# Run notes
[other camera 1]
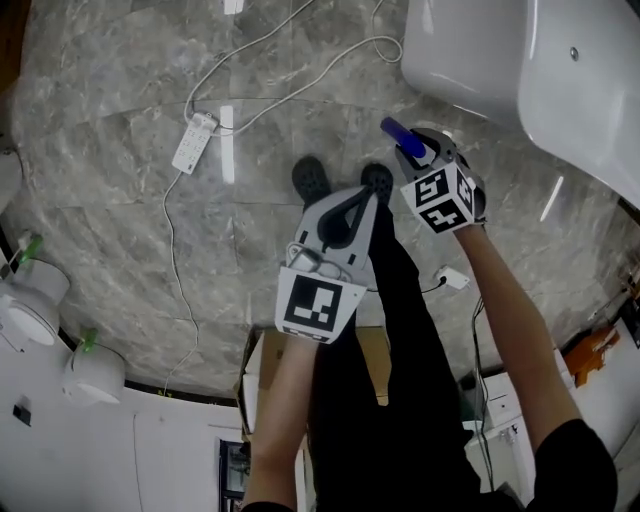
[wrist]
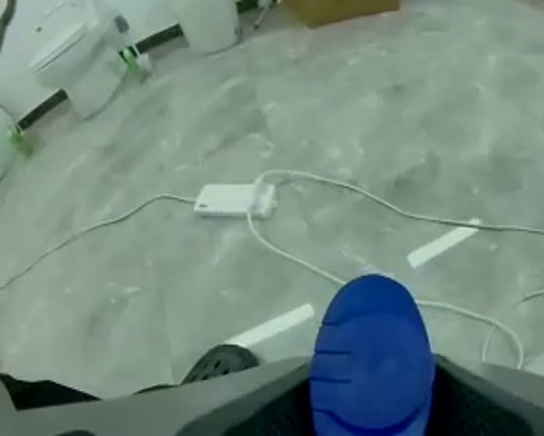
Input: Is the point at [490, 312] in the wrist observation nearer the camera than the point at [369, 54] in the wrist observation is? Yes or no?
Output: Yes.
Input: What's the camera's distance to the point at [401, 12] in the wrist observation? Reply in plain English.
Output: That's 1321 mm.
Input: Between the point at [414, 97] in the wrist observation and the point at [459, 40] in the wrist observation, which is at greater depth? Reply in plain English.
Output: I think the point at [459, 40] in the wrist observation.
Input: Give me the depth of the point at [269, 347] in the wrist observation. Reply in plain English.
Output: The depth is 563 mm.
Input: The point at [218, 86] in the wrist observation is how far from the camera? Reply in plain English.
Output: The point at [218, 86] in the wrist observation sits about 1266 mm away.
